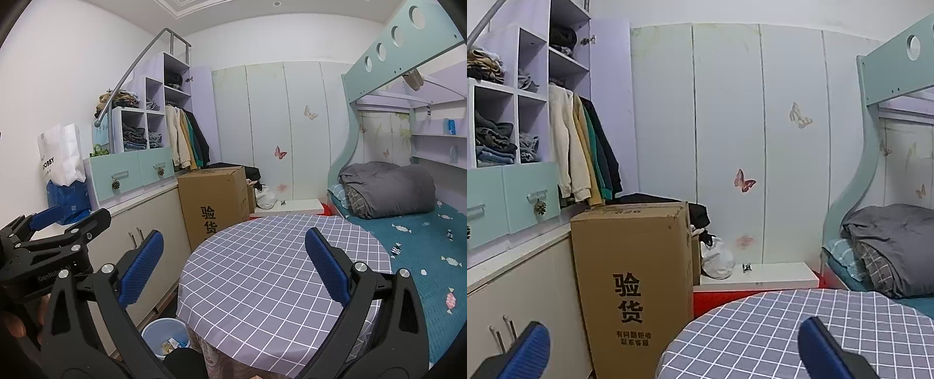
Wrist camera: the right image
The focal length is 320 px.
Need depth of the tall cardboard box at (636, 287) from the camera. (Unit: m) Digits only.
1.18
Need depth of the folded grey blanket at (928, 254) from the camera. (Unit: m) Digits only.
1.15
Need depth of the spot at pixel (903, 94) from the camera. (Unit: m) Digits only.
1.28
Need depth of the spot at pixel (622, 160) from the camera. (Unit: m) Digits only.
1.78
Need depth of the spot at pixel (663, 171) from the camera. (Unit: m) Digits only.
1.85
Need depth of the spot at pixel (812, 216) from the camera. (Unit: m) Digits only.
1.84
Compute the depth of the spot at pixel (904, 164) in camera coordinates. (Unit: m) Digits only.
1.75
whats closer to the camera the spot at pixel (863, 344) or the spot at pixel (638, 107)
spot at pixel (863, 344)
